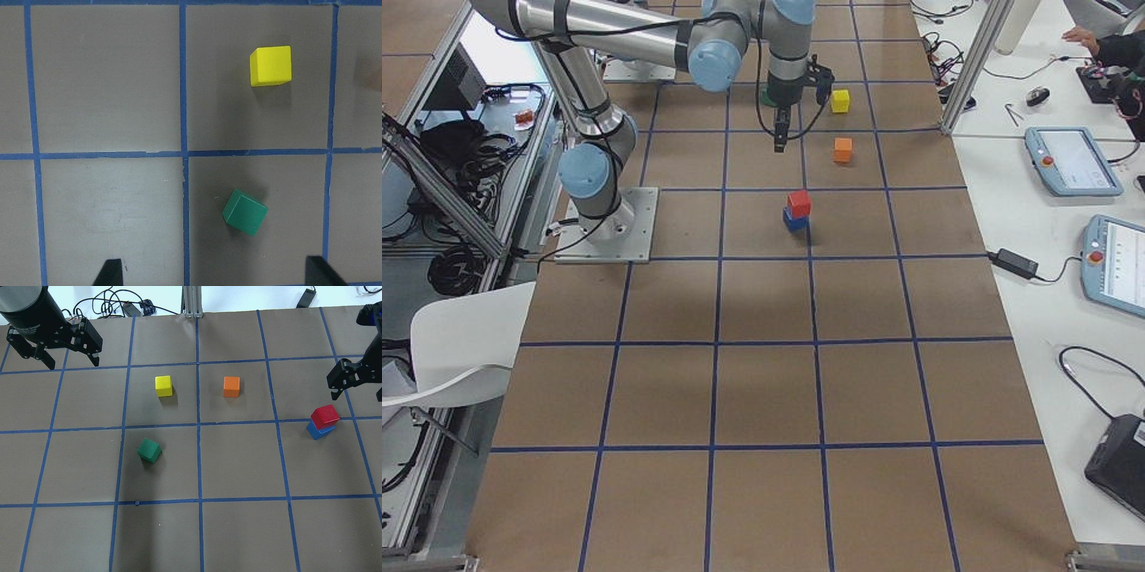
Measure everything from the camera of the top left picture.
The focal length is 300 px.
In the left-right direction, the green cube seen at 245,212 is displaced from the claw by 7 cm right.
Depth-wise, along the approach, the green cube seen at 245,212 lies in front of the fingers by 29 cm.
